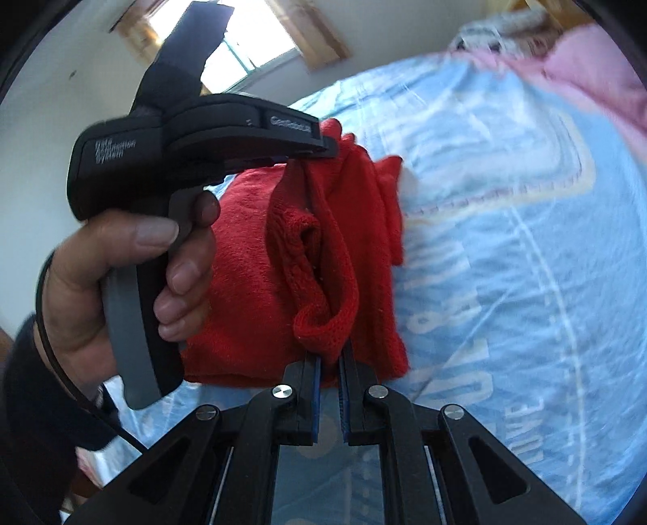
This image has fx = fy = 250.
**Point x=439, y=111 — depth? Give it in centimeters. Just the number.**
27.5

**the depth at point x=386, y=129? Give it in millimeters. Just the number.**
304

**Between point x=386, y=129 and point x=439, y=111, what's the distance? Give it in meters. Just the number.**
0.089

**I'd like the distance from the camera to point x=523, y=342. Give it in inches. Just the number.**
3.6

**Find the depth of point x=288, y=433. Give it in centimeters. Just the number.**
6.4

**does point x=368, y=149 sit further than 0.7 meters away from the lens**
no

